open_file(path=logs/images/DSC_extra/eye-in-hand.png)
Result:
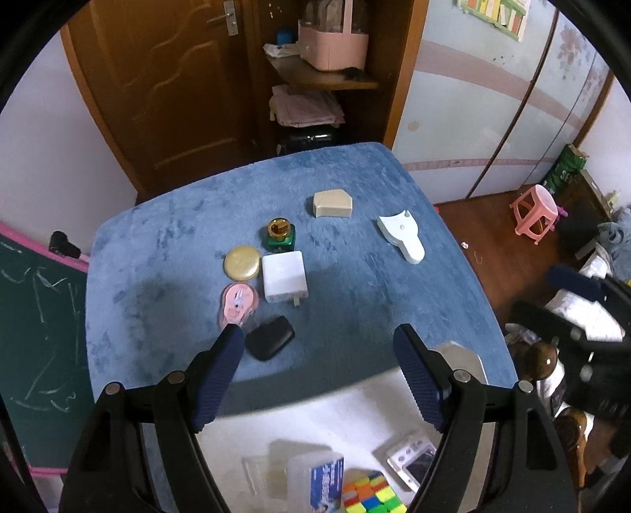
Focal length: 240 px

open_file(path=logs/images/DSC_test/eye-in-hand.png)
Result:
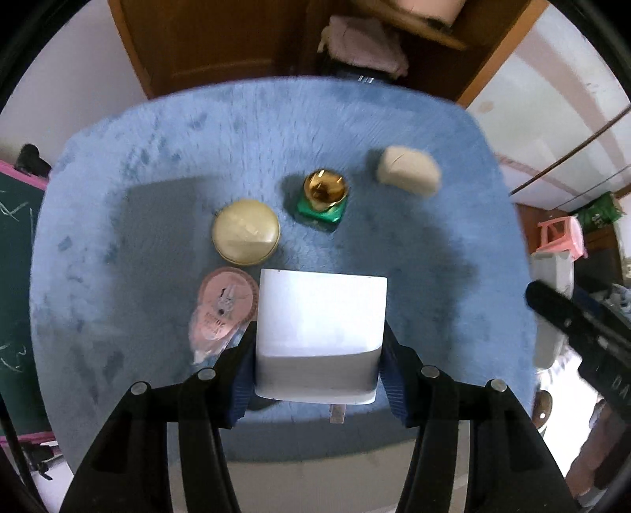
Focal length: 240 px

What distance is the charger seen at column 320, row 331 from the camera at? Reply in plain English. The depth is 0.090 metres.
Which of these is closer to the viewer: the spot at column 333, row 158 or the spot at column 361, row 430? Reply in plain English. The spot at column 361, row 430 is nearer the lens.
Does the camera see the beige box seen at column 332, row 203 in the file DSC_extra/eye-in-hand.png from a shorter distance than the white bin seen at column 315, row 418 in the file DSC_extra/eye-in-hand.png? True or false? False.
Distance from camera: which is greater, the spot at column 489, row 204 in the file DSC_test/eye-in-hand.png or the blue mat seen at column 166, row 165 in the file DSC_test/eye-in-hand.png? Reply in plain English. Probably the spot at column 489, row 204 in the file DSC_test/eye-in-hand.png.
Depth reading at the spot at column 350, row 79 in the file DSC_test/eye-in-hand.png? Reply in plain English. The camera is 0.645 metres from the spot at column 350, row 79 in the file DSC_test/eye-in-hand.png.
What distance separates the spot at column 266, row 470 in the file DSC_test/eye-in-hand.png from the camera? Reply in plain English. It's 0.152 metres away.
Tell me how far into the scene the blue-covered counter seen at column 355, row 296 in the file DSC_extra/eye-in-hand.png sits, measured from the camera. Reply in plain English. 0.311 metres from the camera.
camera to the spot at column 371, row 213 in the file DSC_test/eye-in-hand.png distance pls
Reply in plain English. Looks like 0.211 metres.
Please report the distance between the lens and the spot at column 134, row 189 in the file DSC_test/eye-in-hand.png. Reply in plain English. Its depth is about 0.188 metres.
